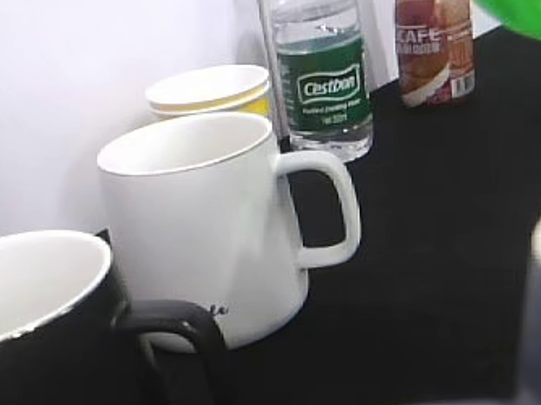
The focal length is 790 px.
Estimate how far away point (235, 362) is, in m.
0.33
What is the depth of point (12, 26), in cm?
43.3
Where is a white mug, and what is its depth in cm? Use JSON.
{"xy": [217, 217], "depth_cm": 32.7}
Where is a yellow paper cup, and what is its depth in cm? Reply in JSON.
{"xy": [211, 88], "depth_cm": 44.8}
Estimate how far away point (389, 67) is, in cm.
66.9
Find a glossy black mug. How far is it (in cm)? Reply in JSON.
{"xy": [13, 381], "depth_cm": 22.1}
